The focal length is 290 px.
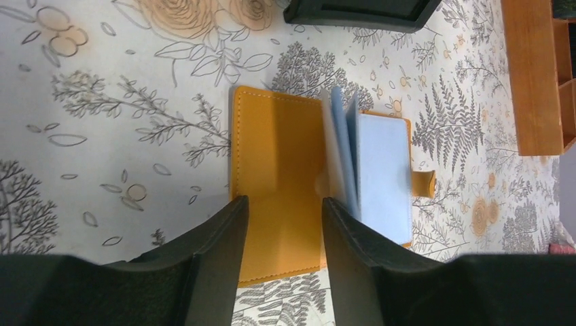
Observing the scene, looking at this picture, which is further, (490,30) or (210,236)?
(490,30)

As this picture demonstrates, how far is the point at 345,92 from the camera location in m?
0.203

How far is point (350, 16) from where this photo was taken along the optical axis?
0.159 meters

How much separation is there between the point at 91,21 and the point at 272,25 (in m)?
0.090

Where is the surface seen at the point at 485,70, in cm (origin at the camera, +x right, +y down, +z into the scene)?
(24.0, -11.8, 35.5)

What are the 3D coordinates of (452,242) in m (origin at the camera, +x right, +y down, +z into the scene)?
(0.164, 0.078, 0.293)

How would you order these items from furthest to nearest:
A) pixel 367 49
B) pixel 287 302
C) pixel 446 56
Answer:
pixel 446 56
pixel 367 49
pixel 287 302

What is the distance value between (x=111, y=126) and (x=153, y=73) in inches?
1.17

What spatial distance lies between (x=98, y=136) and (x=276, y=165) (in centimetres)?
8.5

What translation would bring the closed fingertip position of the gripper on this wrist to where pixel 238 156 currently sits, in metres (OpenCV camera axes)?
(-0.024, -0.024, 0.003)

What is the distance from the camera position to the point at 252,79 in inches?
6.27

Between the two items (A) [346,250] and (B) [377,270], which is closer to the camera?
(B) [377,270]

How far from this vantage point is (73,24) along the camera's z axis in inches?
4.42

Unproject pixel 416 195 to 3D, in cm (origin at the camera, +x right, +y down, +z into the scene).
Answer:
(10.0, 2.4, 23.1)

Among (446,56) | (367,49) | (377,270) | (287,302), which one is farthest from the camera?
(446,56)

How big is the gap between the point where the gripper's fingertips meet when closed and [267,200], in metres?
0.015

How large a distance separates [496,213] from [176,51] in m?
0.409

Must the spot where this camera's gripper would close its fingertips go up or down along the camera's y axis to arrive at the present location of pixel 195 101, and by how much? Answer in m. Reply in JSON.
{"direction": "up", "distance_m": 0.050}

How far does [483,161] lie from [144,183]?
0.367m

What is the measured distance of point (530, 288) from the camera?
0.031m

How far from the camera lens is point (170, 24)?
13.4cm

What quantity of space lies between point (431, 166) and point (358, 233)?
0.209 m

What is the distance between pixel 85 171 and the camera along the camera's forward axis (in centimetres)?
11.4

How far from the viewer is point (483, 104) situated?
13.81 inches

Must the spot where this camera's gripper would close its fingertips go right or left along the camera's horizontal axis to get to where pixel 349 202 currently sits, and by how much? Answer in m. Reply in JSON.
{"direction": "right", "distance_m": 0.031}

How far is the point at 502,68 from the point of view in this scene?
39.1 centimetres

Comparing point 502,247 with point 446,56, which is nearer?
point 446,56
